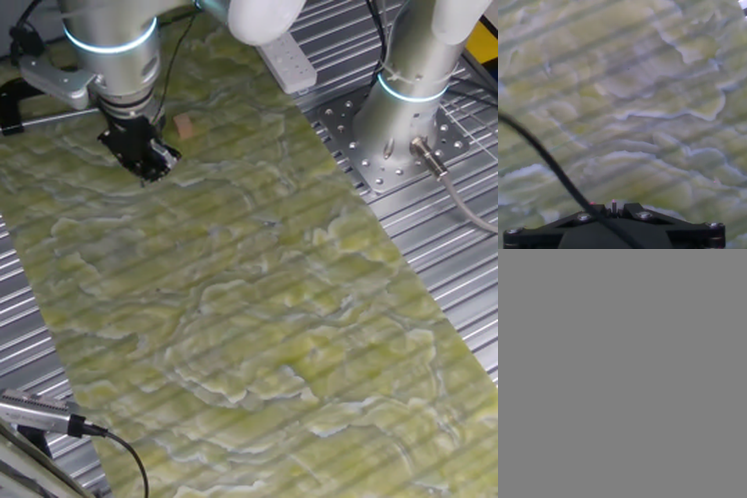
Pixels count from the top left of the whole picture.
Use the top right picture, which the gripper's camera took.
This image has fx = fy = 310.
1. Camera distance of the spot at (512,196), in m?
Its depth is about 0.378 metres.
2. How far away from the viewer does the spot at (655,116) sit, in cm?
Its depth is about 38.4 centimetres.
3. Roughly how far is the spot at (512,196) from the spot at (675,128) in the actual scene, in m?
That's roughly 0.214 metres.
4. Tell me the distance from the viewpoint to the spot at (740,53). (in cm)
Depth: 38.9 centimetres.
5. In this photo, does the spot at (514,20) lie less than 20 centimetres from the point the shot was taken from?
no
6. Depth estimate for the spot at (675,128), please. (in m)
Approximately 0.386 metres.
